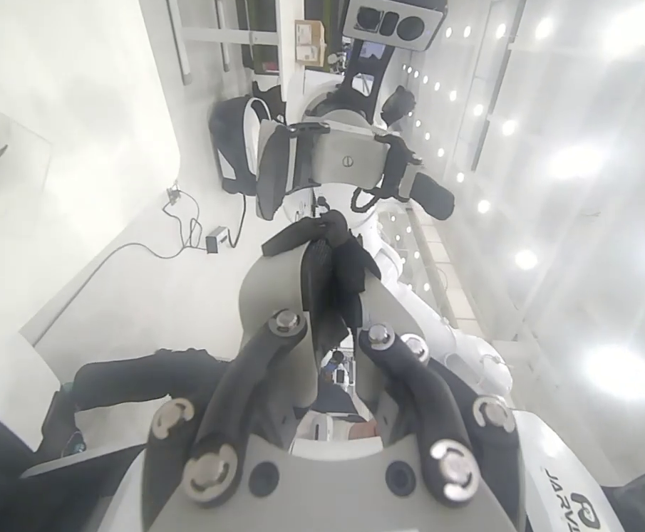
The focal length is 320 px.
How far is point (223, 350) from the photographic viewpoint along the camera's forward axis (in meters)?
2.694

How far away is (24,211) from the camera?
1.071ft

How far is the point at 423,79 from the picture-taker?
624.7 centimetres

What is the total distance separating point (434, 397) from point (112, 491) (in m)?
0.787

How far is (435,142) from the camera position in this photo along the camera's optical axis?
6.399 m

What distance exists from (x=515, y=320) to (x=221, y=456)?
542.3 centimetres

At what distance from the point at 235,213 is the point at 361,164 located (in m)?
2.677

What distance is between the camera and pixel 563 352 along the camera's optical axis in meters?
3.930

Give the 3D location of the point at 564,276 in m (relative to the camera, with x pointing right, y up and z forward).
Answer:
(3.151, -0.127, 3.926)

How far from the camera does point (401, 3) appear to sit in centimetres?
18.4

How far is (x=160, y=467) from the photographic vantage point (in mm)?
69

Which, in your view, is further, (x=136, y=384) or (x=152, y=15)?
(x=152, y=15)

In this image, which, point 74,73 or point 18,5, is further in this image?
point 74,73

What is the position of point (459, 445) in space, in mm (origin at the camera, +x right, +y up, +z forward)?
(27, -35, 63)

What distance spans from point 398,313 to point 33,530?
791 mm

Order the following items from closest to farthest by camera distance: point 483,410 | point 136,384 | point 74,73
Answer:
point 483,410 < point 74,73 < point 136,384

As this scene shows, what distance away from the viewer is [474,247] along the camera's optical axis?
5459 mm

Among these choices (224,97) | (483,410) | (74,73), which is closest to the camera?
(483,410)

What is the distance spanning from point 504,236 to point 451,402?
5.593m

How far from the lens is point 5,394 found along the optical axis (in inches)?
25.62

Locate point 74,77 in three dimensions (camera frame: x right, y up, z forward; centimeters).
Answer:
(-27.7, 21.4, 36.8)

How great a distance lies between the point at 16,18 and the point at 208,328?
2270 mm

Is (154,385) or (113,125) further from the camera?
(154,385)
